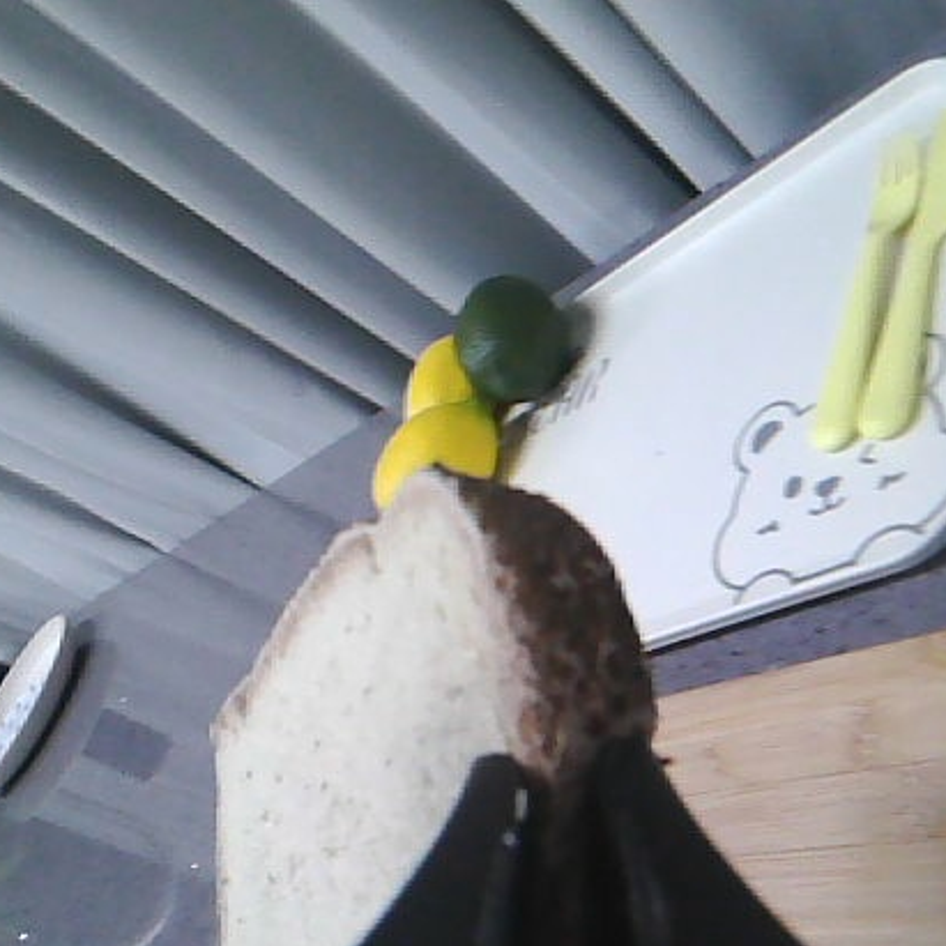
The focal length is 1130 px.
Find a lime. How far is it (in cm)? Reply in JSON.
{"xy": [509, 325], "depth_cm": 63.3}
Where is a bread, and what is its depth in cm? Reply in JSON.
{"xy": [459, 629], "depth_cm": 12.8}
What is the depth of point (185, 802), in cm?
76.2
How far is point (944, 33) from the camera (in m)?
0.544
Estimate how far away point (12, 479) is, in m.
1.153
